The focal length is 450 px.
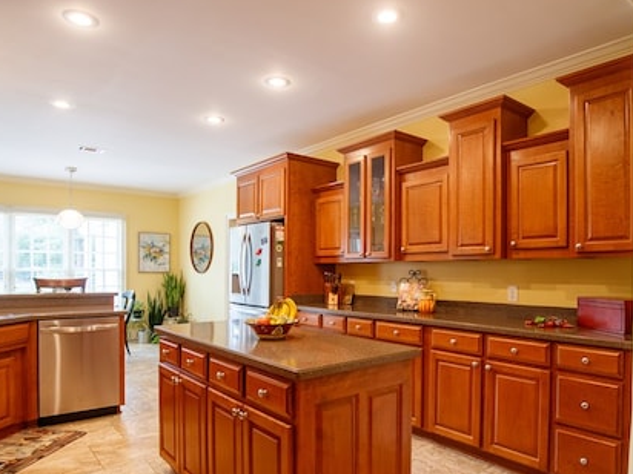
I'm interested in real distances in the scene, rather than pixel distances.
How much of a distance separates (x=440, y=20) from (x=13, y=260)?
676cm

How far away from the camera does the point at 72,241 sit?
7.20 m

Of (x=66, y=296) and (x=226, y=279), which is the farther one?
(x=226, y=279)

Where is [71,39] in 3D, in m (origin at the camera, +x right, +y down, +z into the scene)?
(-1.51, -1.21, 2.90)

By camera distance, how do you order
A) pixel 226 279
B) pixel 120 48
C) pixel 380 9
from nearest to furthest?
1. pixel 380 9
2. pixel 120 48
3. pixel 226 279

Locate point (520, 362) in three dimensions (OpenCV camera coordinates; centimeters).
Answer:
(123, 76, 262)

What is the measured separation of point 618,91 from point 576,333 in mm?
1362

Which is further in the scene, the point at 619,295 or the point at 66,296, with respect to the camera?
the point at 66,296

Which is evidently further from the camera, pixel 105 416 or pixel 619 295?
pixel 105 416

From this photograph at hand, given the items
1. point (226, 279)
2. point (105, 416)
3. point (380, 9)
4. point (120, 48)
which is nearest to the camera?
point (380, 9)

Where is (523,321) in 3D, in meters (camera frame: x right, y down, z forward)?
(1.44, 0.60, 3.05)

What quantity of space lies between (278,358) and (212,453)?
2.35ft

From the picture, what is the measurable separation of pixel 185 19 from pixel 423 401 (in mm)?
2899

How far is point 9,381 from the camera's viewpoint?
3256mm

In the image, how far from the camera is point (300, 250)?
4.60m

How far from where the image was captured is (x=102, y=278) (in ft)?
24.2

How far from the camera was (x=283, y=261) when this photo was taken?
4515 millimetres

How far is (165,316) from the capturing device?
7559 mm

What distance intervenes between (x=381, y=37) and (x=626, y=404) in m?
2.46

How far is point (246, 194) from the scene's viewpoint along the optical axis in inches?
204

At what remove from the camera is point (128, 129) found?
4655 mm

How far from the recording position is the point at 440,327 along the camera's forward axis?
305cm

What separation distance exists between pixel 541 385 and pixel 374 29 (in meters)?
2.31
